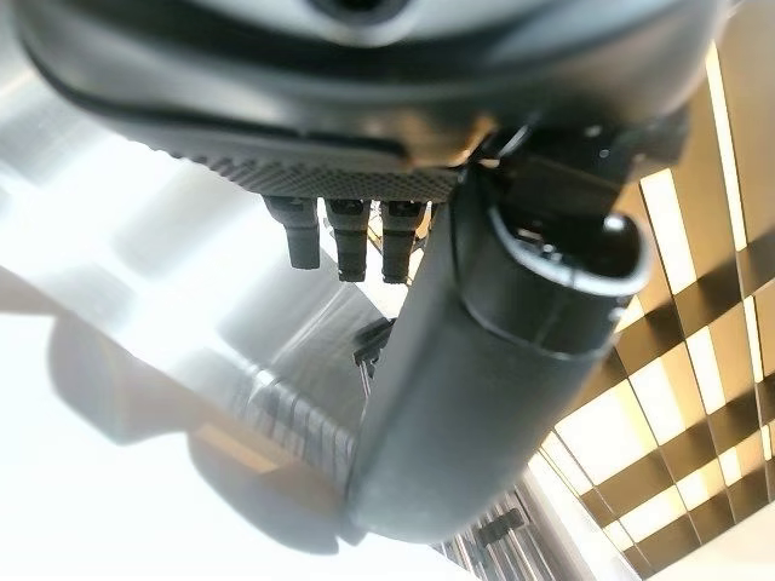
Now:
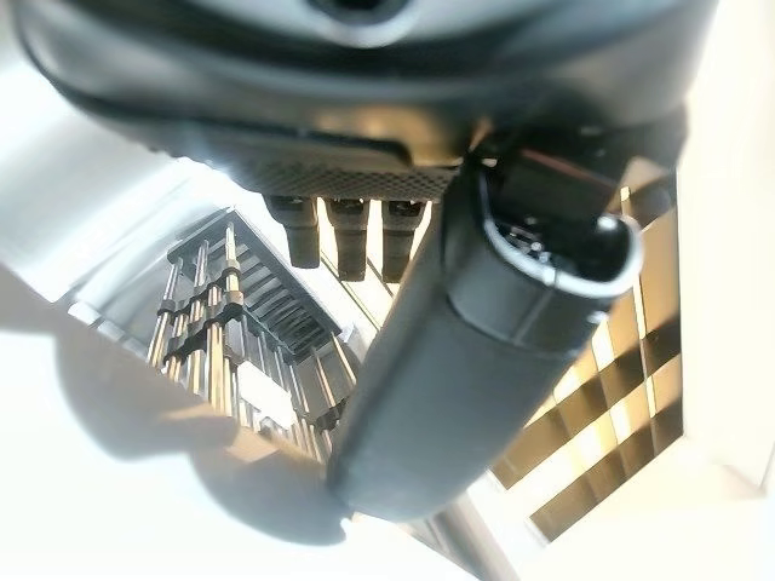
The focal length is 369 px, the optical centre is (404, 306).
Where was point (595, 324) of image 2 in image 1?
on the gripper
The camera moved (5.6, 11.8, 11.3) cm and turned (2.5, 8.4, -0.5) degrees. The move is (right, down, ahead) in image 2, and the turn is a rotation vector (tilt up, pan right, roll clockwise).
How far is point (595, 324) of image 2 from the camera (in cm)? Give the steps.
Same point in image 1: it moves with the camera, so can't triangulate
Depth by eye ≈ 5.5 cm
